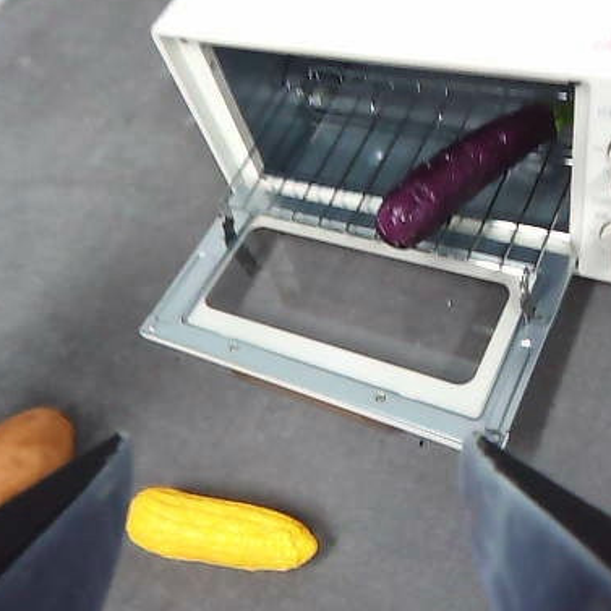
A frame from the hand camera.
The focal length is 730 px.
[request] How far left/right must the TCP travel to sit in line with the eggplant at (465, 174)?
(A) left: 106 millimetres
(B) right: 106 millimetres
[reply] B
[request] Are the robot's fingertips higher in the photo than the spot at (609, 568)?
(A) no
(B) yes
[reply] B
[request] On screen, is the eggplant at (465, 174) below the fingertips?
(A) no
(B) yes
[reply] A
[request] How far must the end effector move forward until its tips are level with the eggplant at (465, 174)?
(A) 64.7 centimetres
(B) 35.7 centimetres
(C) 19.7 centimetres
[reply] B
